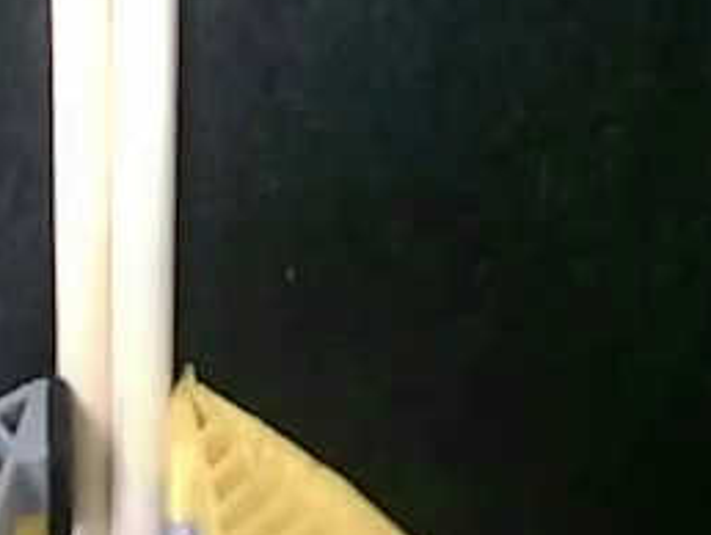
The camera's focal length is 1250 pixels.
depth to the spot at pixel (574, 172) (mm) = 144
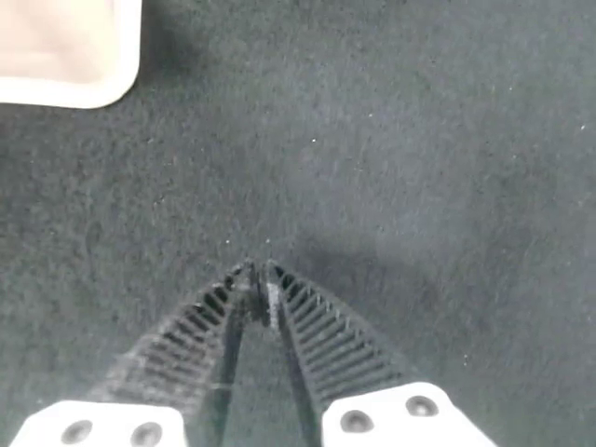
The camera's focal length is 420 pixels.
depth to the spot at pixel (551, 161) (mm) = 179
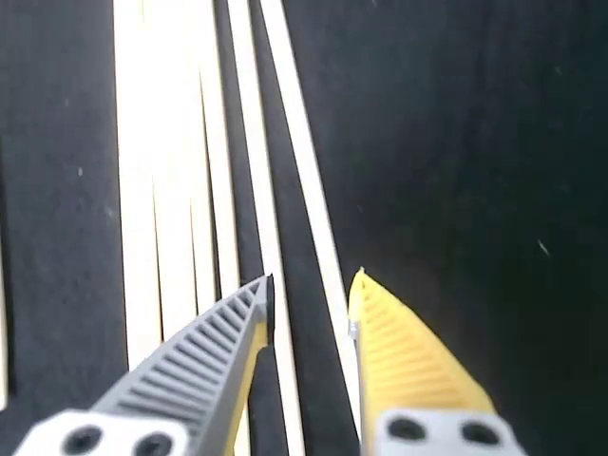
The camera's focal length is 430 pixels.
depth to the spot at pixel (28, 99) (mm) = 138
